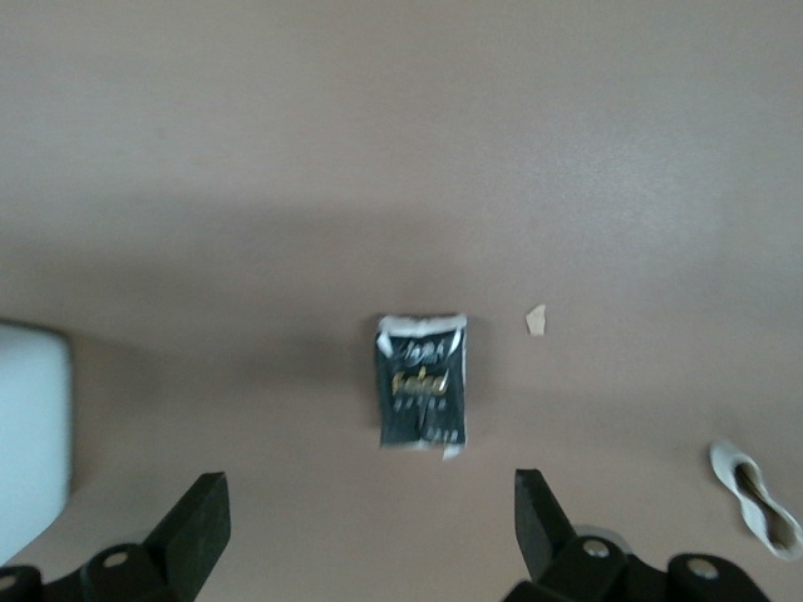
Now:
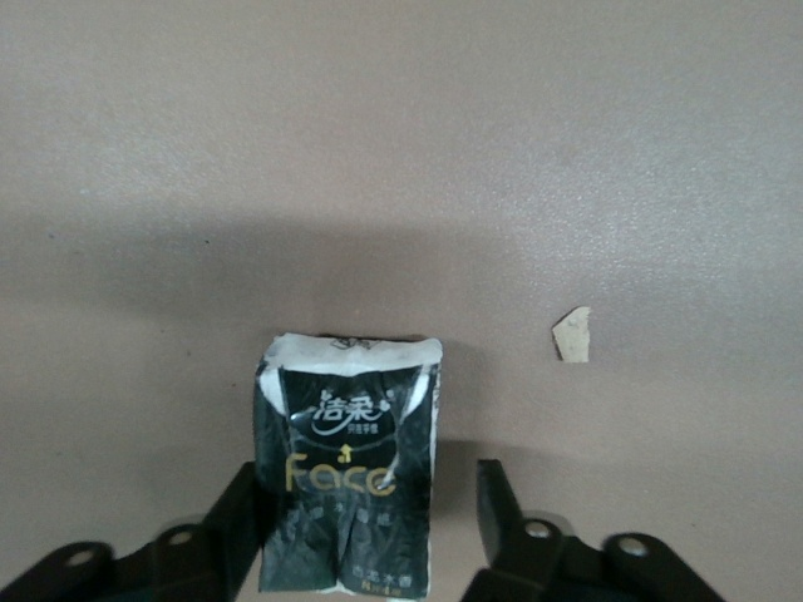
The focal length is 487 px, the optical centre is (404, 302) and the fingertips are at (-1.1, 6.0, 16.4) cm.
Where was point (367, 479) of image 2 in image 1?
[432, 387]
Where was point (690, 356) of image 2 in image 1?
[600, 333]
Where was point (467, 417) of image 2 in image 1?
[480, 361]
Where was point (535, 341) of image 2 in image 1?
[516, 322]
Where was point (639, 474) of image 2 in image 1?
[572, 396]
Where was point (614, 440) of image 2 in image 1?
[558, 378]
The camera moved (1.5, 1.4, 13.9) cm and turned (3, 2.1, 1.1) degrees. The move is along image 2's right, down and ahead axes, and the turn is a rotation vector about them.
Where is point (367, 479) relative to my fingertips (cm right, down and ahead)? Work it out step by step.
In image 1: (432, 387)
Lens distortion: small
Without the rotation = (432, 387) rotated by (-3, -2.1, -1.1) degrees = (416, 413)
Disparity in y = 413 − 479 = -66 px
Pixels from centre = 413 − 302 = 111 px
Depth = (focal length × move down − pixels from centre × move ahead) / disparity = (487 × 1.4 − 111 × 13.9) / (-66) = (681.8 − 1542.9) / (-66) = -861.1 / (-66) = 13.0 cm
Right of the camera = (x − centre x) × depth / focal length = (367 − 404) × 13.0 / 487 = -1.0 cm
Down from the camera = (y − centre y) × depth / focal length = (479 − 302) × 13.0 / 487 = 4.7 cm
Offset = (right, down, depth) − fingertips = (-1.0, 4.7, 13.0) − (-1.1, 6.0, 16.4) = (0.1, -1.3, -3.4) cm
Is that point where the fingertips would close? maybe
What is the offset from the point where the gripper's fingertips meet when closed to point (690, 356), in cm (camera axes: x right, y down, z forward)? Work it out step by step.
In image 1: (600, 333)
Lens distortion: small
Without the rotation = (600, 333) rotated by (-3, -2.1, -1.1) degrees = (581, 355)
Disparity in x = 581 − 690 = -109 px
Pixels from centre = 581 − 404 = 177 px
Depth = (focal length × move right − pixels from centre × move ahead) / disparity = (487 × 1.5 − 177 × 13.9) / (-109) = (730.5 − 2460.3) / (-109) = -1729.8 / (-109) = 15.9 cm
Right of the camera = (x − centre x) × depth / focal length = (690 − 404) × 15.9 / 487 = 9.3 cm
Down from the camera = (y − centre y) × depth / focal length = (356 − 302) × 15.9 / 487 = 1.8 cm
Offset = (right, down, depth) − fingertips = (9.3, 1.8, 15.9) − (-1.1, 6.0, 16.4) = (10.4, -4.2, -0.5) cm
Is that point where the fingertips would close? no
